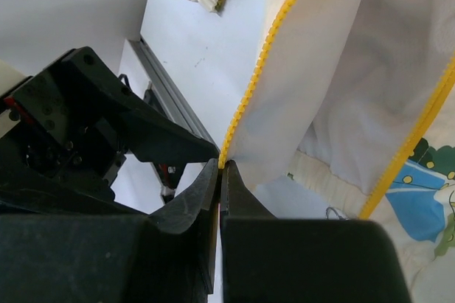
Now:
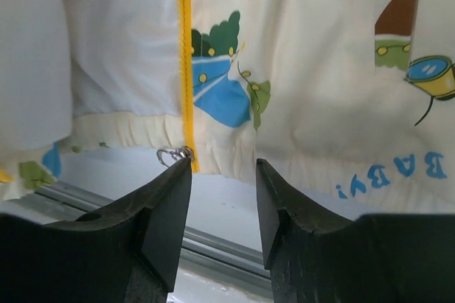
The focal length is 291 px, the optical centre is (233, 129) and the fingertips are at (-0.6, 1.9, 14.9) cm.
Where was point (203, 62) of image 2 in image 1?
[416, 168]
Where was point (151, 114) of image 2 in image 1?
[342, 178]
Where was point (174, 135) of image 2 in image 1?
[352, 206]
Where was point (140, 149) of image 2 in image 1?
[316, 196]
